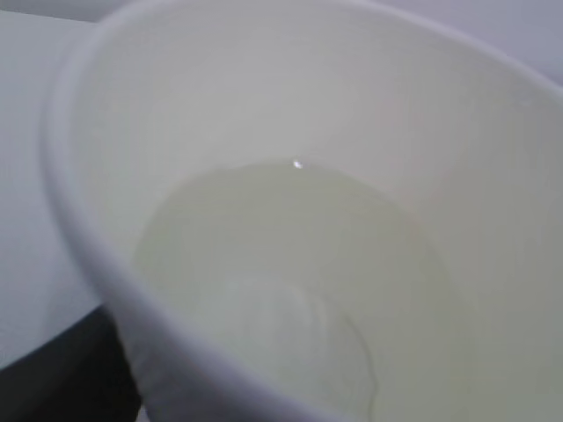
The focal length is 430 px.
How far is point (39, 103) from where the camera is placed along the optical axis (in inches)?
8.77

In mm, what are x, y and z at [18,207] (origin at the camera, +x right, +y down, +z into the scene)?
(-106, 4, 176)

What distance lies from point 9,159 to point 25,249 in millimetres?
51

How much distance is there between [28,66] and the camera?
0.793ft

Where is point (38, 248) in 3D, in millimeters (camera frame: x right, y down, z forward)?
(-92, 20, 165)

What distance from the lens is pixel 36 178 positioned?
189 millimetres

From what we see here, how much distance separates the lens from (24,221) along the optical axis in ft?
0.565

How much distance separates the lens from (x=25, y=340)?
0.463ft

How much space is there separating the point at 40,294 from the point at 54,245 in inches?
0.86

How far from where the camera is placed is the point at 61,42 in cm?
26.6

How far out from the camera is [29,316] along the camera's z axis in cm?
14.7

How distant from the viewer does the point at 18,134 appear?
8.04 inches

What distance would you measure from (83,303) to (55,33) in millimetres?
195

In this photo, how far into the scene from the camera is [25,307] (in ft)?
0.488

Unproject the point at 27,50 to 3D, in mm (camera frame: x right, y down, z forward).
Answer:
(-146, -84, 252)
